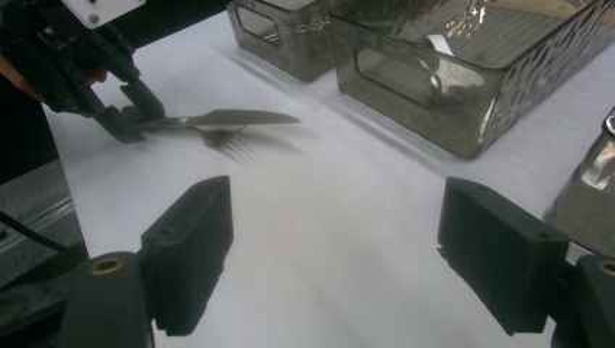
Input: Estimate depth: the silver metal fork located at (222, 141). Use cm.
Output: 29.4 cm.
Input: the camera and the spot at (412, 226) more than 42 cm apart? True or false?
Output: False.
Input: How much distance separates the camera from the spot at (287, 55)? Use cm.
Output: 32.9 cm.
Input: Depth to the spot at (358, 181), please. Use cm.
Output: 23.8 cm.
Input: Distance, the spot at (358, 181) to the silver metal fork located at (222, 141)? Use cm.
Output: 13.5 cm.
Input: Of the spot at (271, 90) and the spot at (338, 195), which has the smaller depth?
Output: The spot at (338, 195).
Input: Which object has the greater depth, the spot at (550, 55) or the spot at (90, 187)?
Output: The spot at (90, 187).
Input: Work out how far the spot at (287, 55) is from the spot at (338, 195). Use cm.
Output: 17.5 cm.
